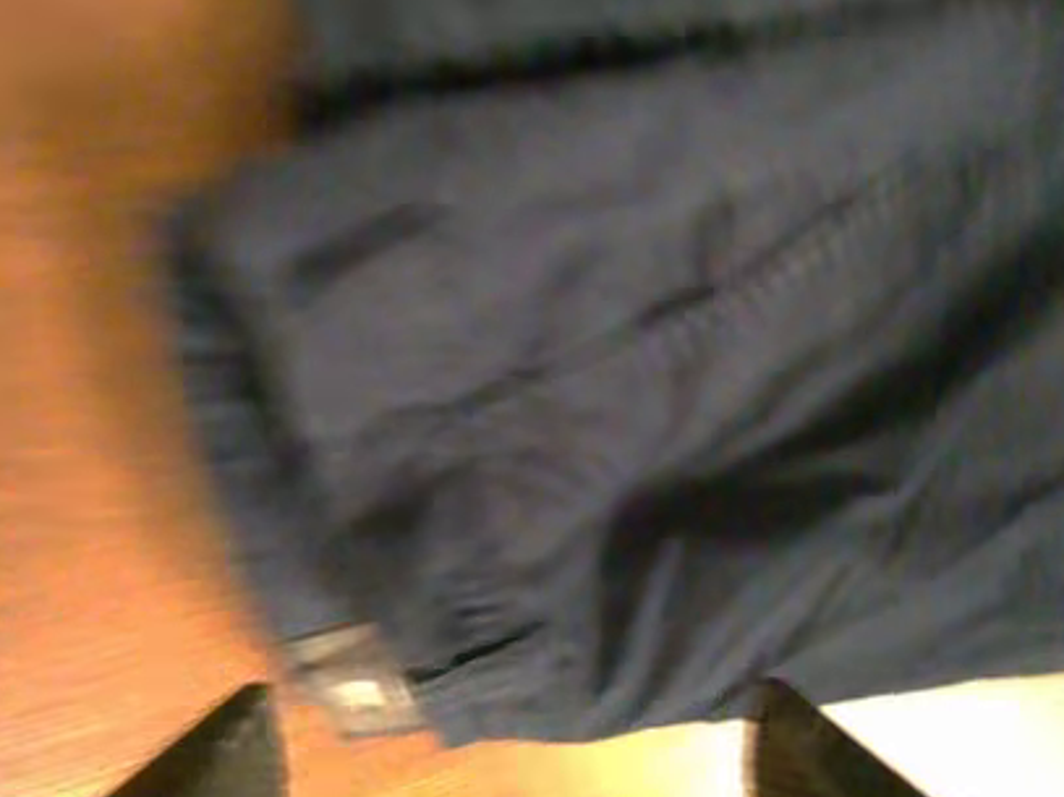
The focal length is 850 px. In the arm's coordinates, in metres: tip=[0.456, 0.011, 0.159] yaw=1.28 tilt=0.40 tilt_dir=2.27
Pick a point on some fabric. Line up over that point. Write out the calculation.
Fabric: pixel (788, 361)
Where the gripper would land: (390, 469)
Error right in the picture ≈ 0.133 m
Error up in the picture ≈ 0.033 m
Picture right, in the arm's axes = (cos(yaw), sin(yaw)) = (cos(1.28), sin(1.28)) = (0.287, 0.958)
Picture up, in the arm's axes = (-sin(yaw), cos(yaw)) = (-0.958, 0.287)
Move = error right × picture right + error up × picture up = 0.133 × (0.287, 0.958) + 0.033 × (-0.958, 0.287) = (0.007, 0.137) m
Goal = tip + move = (0.456, 0.011) + (0.007, 0.137) = (0.463, 0.148) m
Distance to move = √(0.007² + 0.137²) = 0.137 m
Already lined up (within 0.02 m)? 0.137 ≥ 0.02, so no
